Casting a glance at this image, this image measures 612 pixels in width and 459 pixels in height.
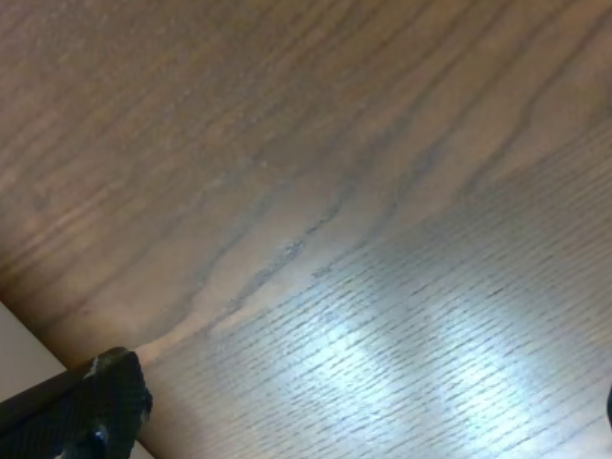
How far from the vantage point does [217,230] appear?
240mm

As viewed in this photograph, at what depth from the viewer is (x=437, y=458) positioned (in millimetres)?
274

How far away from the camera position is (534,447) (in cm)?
26.4

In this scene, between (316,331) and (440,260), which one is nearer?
(440,260)

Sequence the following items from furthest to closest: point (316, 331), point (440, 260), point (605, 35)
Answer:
point (316, 331) > point (440, 260) > point (605, 35)

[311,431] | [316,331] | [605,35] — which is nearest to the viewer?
[605,35]

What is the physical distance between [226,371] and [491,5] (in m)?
0.220

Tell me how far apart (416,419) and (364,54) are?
0.194 m

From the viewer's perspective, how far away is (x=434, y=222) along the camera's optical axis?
225 mm

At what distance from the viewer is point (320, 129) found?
21.7 cm

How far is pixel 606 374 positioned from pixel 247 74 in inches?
9.34

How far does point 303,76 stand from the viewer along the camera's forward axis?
0.689 ft

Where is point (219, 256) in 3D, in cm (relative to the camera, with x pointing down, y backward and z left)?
(1.3, -24.5, 4.1)

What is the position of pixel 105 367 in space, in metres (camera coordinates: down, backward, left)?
(0.025, -0.094, 0.036)

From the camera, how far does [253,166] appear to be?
0.744ft

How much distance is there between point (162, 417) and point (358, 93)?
8.14 inches

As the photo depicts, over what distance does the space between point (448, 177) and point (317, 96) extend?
0.227 feet

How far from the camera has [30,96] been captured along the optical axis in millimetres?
228

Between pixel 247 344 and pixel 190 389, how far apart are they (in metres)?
0.044

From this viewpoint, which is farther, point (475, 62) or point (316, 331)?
point (316, 331)

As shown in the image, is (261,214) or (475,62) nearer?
(475,62)

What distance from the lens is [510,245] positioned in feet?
0.736

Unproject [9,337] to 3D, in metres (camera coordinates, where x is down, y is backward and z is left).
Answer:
(0.052, -0.255, 0.141)
